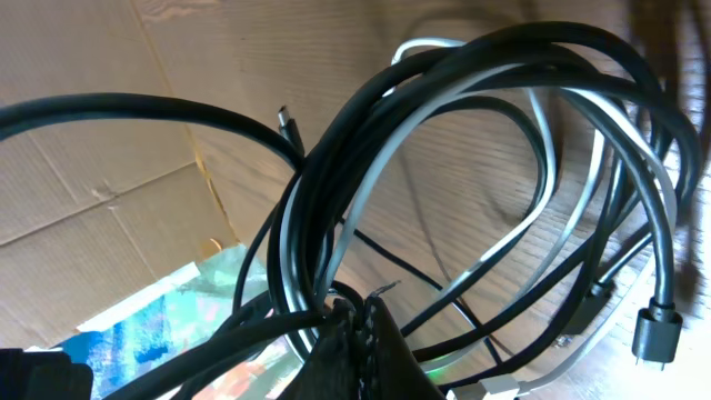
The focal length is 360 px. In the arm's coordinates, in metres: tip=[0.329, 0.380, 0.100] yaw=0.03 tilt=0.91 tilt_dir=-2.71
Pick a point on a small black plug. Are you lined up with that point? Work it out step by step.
Small black plug: pixel (658, 331)
Going straight down, the gripper lands at: (554, 171)
Error right in the image: about 0.057 m
Error up in the image: about -0.032 m
Image right, in the arm's axes = (cos(yaw), sin(yaw)) = (cos(0.03), sin(0.03)) = (1.000, 0.030)
Image up, in the arm's axes = (-sin(yaw), cos(yaw)) = (-0.030, 1.000)
Move = error right * image right + error up * image up = 0.057 * (1.000, 0.030) + (-0.032) * (-0.030, 1.000) = (0.058, -0.030) m
New position = tip + move = (0.329, 0.380) + (0.058, -0.030) = (0.387, 0.350) m
Length of the move = sqrt(0.058^2 + (-0.030)^2) = 0.065 m
Lined up (within 0.02 m)? 0.065 >= 0.02, so no
